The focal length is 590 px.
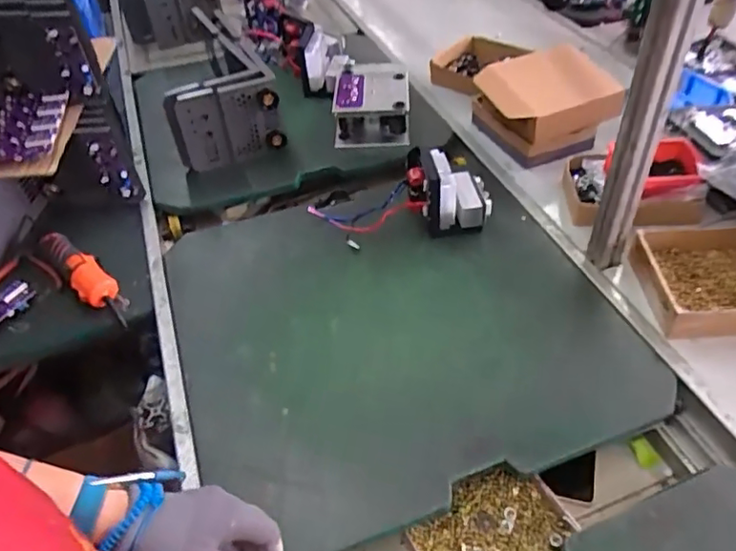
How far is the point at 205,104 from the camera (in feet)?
3.81

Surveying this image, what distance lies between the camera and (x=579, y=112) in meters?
1.04

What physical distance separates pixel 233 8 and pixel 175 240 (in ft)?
4.25

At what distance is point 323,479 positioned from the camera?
699 mm

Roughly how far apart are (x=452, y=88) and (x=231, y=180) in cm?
57.1

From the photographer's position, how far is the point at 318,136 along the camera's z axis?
1307mm

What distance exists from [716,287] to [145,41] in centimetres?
168.2

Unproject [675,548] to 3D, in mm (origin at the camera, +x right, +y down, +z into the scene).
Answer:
(324, 289, 602)

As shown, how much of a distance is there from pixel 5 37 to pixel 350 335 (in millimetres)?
801

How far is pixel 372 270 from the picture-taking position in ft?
3.18

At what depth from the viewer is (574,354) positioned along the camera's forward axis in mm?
804

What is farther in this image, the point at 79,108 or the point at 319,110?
the point at 319,110

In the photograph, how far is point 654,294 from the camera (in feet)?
2.64

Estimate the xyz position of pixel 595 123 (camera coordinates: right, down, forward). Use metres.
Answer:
(0.420, -0.282, 1.065)

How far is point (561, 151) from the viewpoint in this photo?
3.539 ft

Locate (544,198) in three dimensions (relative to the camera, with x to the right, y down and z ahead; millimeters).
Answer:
(320, -139, 1047)

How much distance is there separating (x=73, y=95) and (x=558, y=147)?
0.89m

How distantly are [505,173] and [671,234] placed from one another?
0.32 m

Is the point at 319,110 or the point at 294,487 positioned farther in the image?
the point at 319,110

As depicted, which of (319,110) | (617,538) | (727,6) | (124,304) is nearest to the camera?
(727,6)

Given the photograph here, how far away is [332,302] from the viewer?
37.30 inches

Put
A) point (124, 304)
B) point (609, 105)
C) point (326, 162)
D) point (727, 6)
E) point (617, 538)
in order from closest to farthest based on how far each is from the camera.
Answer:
point (727, 6)
point (617, 538)
point (124, 304)
point (609, 105)
point (326, 162)

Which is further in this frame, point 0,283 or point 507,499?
point 0,283
